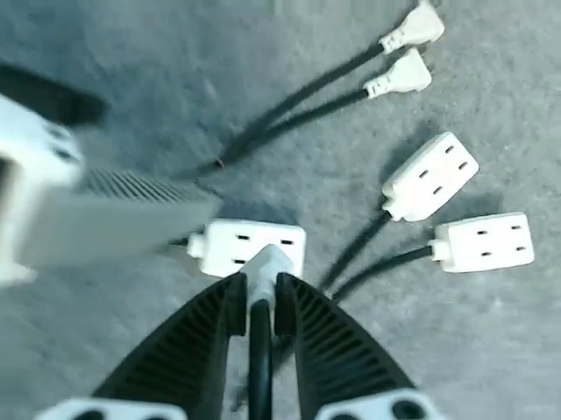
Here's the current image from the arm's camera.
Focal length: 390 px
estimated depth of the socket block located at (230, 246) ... 7.8 in.
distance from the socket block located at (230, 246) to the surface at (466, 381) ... 6.3 in.
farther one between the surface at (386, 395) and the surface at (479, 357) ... The surface at (479, 357).
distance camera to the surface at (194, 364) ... 3.6 in.
